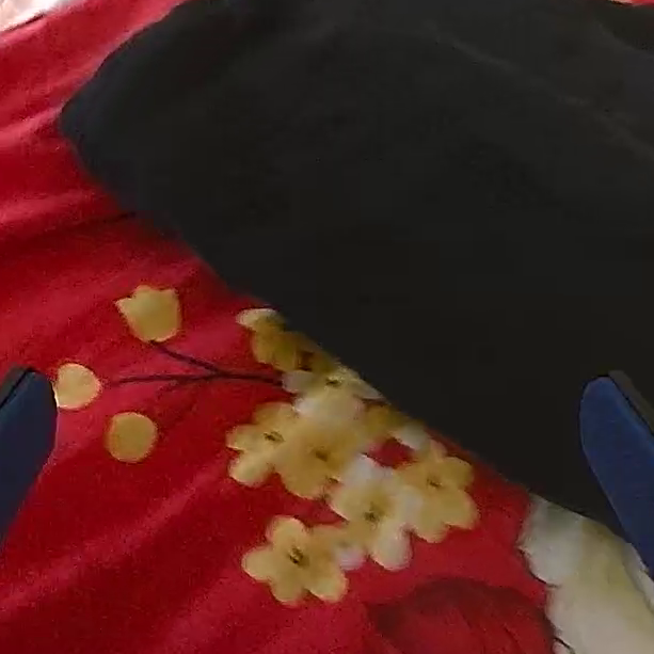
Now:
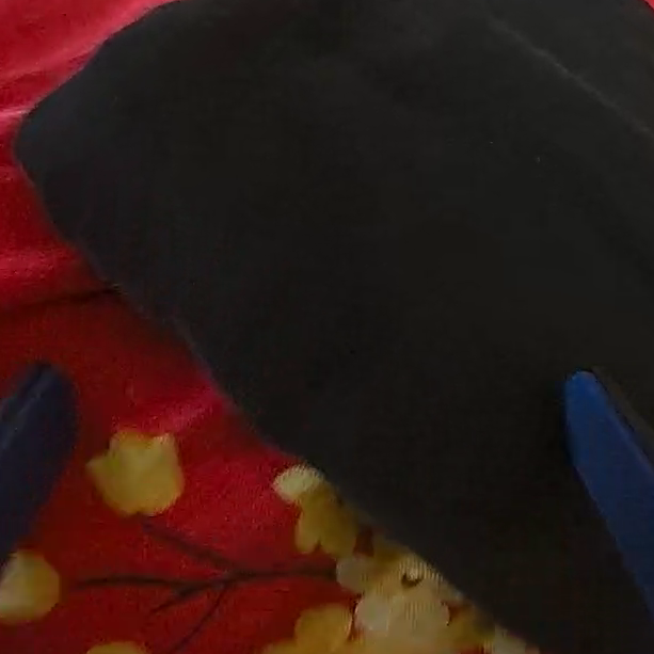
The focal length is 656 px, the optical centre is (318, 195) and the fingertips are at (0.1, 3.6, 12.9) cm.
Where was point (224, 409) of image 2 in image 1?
[210, 272]
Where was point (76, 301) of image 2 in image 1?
[107, 219]
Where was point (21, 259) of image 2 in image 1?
[69, 198]
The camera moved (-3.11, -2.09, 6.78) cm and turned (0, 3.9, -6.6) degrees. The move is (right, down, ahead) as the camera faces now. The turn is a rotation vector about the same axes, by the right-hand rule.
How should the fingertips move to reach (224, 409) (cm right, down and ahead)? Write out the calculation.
In image 1: (210, 272)
Lens distortion: small
Without the rotation = (210, 272) rotated by (0, -3.9, 6.6) degrees = (155, 257)
Shift in y = 257 - 409 = -152 px
Pixels from centre = 257 - 195 = 62 px
Depth = (focal length × move down - pixels from centre × move ahead) / shift = (656 × (-2.09) - 62 × 6.78) / (-152) = (-1371.04 - 420.36) / (-152) = -1791.4 / (-152) = 11.8 cm
Right of the camera ≈ -1.8 cm
Down from the camera ≈ 4.0 cm
From the fingertips = (right, down, depth) - fingertips = (-1.8, 4.0, 11.8) - (0.1, 3.6, 12.9) = (-1.9, 0.4, -1.1) cm
Between the fingers? yes
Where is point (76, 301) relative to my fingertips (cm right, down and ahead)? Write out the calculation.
In image 1: (107, 219)
Lens distortion: noticeable, but triangulation still works here
Without the rotation = (107, 219) rotated by (0, -3.9, 6.6) degrees = (55, 192)
Shift in y = 192 - 301 = -109 px
Pixels from centre = 192 - 195 = -3 px
Depth = (focal length × move down - pixels from centre × move ahead) / shift = (656 × (-2.09) - (-3) × 6.78) / (-109) = (-1371.04 - (-20.34)) / (-109) = -1350.7 / (-109) = 12.4 cm
Right of the camera ≈ -4.9 cm
Down from the camera ≈ 2.1 cm
From the fingertips = (right, down, depth) - fingertips = (-4.9, 2.1, 12.4) - (0.1, 3.6, 12.9) = (-5.0, -1.5, -0.5) cm
Between the fingers? maybe
